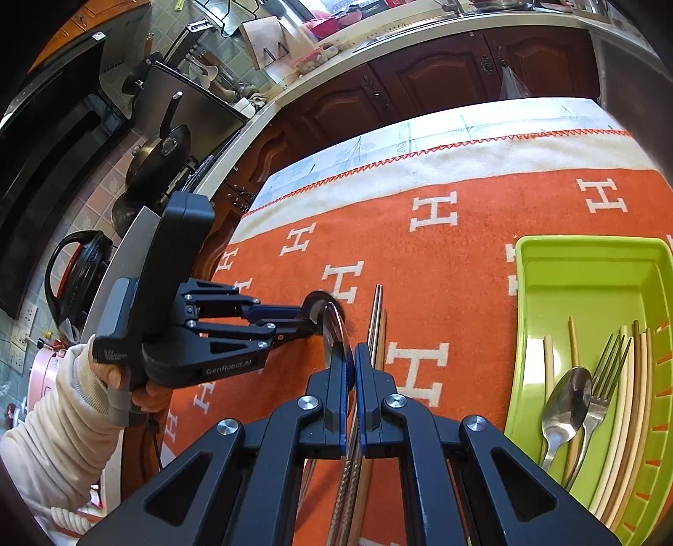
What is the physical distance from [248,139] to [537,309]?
767 millimetres

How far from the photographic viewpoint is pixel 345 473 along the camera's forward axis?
0.494 ft

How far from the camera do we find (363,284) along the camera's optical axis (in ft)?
0.760

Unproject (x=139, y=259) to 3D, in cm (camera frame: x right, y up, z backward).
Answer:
(-44.9, 6.1, -41.8)

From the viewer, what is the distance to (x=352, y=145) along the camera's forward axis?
1.314 ft

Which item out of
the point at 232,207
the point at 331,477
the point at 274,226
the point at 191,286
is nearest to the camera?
the point at 331,477

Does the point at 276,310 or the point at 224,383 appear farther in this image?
the point at 224,383

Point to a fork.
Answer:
[606,378]

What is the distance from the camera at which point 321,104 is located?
0.708 metres

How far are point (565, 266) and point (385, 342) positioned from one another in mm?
141

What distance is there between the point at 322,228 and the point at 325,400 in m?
0.252

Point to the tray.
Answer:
(589, 269)

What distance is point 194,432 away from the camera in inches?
10.19

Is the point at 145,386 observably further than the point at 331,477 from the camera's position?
No

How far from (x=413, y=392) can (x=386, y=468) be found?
58 millimetres

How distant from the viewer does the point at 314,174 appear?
0.412 metres

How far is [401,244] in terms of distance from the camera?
0.231m

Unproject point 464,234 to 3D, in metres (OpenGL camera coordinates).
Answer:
(0.098, 0.045, -0.200)

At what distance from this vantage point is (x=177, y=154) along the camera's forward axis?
1.852 ft

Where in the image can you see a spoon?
(564,403)
